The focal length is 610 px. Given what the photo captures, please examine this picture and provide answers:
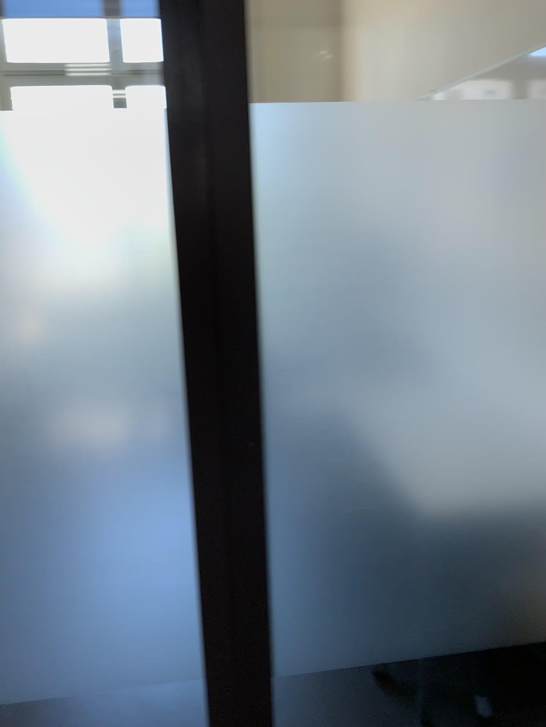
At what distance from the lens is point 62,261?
1.14 m

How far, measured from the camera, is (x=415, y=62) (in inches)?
129

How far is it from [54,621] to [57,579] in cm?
10

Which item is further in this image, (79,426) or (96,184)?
(79,426)

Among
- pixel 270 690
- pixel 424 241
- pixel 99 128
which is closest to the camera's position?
pixel 99 128

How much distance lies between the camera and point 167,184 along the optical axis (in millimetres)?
1135

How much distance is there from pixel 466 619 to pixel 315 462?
1.82 feet

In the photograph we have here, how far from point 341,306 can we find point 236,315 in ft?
0.69

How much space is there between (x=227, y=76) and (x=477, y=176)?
51cm

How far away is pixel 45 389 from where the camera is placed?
3.95 feet

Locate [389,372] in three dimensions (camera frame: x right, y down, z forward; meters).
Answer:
(0.24, 0.03, 1.26)

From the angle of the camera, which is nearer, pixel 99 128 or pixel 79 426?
pixel 99 128

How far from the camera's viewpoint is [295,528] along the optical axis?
51.8 inches

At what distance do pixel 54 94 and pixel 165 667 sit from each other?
1.22 m

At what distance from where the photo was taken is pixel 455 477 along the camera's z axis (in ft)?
4.40

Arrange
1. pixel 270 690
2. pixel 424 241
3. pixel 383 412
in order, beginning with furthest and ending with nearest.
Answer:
pixel 270 690, pixel 383 412, pixel 424 241

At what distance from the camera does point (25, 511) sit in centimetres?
126

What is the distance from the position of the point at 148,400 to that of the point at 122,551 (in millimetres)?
346

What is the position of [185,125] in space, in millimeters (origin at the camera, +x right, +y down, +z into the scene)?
(-154, -409, 1081)

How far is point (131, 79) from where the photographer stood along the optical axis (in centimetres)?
107

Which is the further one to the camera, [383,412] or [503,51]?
[503,51]

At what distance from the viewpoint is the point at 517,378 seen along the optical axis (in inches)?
51.2

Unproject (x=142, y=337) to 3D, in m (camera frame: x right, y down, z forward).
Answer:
(-0.25, -0.03, 1.20)
